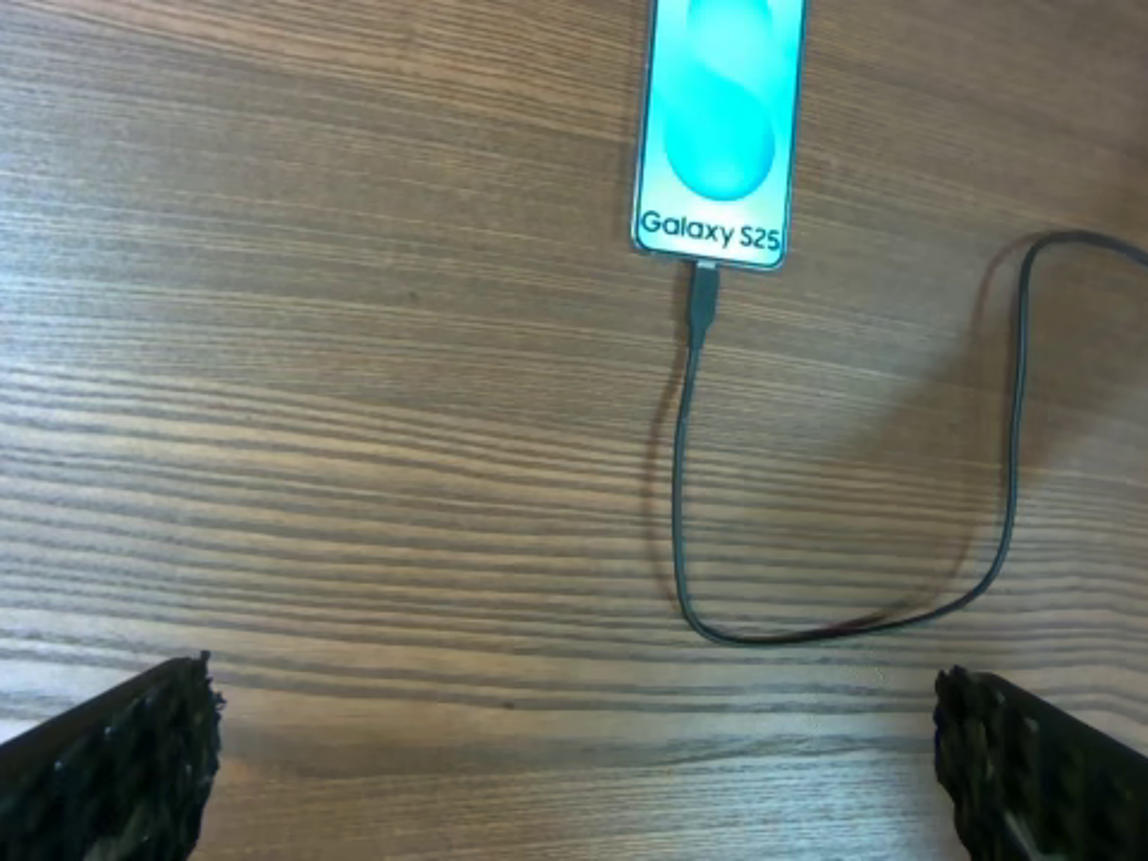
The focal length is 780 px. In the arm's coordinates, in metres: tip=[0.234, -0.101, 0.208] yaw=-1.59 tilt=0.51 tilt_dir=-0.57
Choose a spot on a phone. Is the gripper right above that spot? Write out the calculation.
Phone: at (725, 44)
Where the gripper would land: (432, 500)
Error right in the picture ≈ 0.120 m
Error up in the picture ≈ 0.191 m
Picture right, in the arm's axes = (cos(yaw), sin(yaw)) = (cos(-1.59), sin(-1.59)) = (-0.019, -1.000)
Picture up, in the arm's axes = (-sin(yaw), cos(yaw)) = (1.000, -0.019)
Move = error right × picture right + error up × picture up = 0.120 × (-0.019, -1.000) + 0.191 × (1.000, -0.019) = (0.189, -0.124) m
New position = tip + move = (0.234, -0.101) + (0.189, -0.124) = (0.423, -0.225) m
Distance to move = √(0.189² + (-0.124)²) = 0.226 m
Lined up (within 0.02 m)? 0.226 ≥ 0.02, so no
